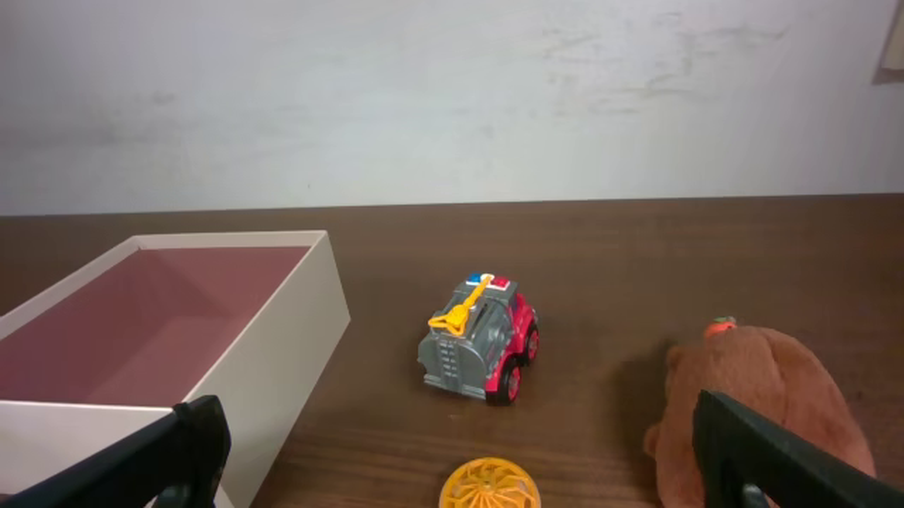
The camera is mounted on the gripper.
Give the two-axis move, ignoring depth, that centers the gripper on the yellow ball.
Right by 2.3cm, then down by 13.9cm.

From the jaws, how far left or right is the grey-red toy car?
Right by 2.1cm.

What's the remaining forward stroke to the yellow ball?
9.5cm.

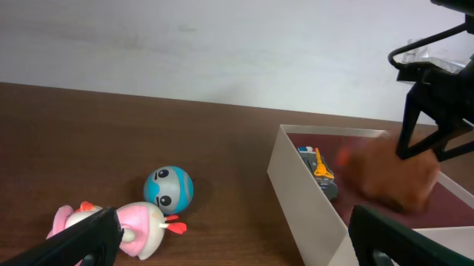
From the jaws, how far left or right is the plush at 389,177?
Right by 19.7cm.

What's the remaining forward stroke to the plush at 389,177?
18.2cm.

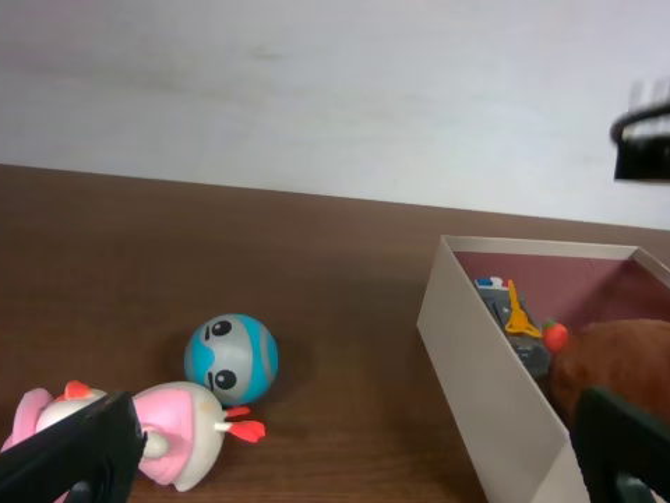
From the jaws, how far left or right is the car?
Right by 11.7cm.

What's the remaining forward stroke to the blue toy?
14.5cm.

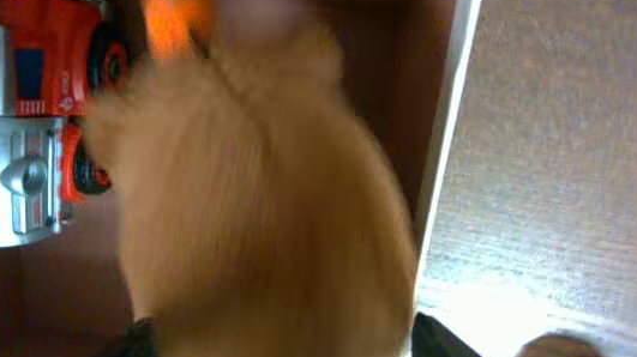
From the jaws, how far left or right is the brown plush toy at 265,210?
Left by 0.2cm.

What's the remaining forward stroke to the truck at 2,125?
5.6cm.

